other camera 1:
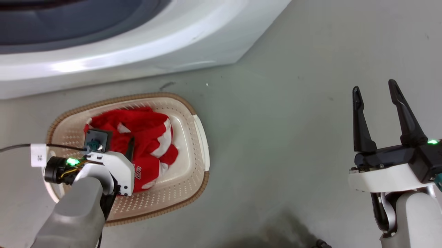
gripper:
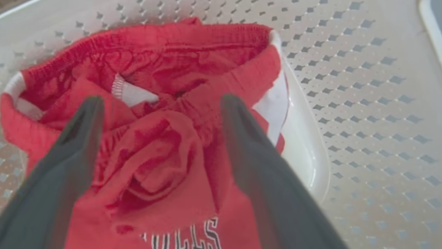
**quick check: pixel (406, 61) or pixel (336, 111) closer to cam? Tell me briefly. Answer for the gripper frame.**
Closer: pixel (406, 61)

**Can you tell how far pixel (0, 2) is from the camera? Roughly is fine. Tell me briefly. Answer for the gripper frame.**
Maybe 101 mm.

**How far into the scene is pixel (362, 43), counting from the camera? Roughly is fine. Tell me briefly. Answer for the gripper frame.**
The depth is 225 mm.

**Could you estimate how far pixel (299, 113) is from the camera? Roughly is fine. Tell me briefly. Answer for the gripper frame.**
The depth is 295 mm.

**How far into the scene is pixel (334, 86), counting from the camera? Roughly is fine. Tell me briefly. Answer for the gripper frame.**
271 mm or so.

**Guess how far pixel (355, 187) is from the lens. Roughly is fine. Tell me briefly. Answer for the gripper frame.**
The camera is 287 mm from pixel (355, 187).

